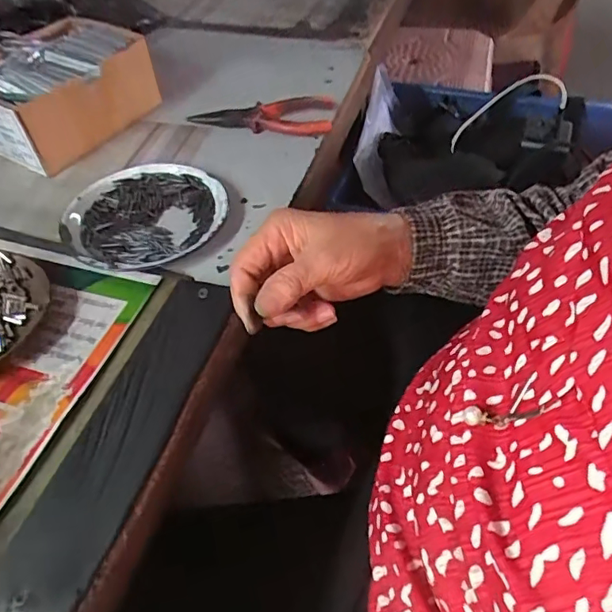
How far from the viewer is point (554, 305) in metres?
0.270

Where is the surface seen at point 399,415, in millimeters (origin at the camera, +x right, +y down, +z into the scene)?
(69, 81, 402)

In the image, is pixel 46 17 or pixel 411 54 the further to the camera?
pixel 411 54

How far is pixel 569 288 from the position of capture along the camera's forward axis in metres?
0.265

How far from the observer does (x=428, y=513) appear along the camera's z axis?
0.308 m

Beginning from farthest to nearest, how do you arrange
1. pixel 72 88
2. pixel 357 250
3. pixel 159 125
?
pixel 159 125
pixel 72 88
pixel 357 250

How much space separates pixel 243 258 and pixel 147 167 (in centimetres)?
21.0

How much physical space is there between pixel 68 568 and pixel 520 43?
1.211 meters

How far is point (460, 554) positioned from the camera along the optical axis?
27.6 centimetres

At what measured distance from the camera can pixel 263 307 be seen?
0.332m

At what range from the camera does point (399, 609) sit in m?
0.355

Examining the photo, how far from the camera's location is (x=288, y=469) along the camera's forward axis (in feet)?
3.341

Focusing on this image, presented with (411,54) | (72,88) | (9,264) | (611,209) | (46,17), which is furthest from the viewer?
(411,54)

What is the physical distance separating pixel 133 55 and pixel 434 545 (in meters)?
0.488

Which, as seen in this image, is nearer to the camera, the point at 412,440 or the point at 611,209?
the point at 611,209

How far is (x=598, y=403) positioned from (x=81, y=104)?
545 millimetres

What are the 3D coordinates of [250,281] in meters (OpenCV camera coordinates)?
(-0.036, -0.015, 0.346)

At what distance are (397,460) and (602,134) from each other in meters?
0.577

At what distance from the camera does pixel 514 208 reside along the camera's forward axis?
1.305 feet

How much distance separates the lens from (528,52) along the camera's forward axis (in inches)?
44.37

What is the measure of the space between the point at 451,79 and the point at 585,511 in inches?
33.14

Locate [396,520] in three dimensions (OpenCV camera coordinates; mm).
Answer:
(61, 143, 362)

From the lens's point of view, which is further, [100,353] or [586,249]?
[100,353]
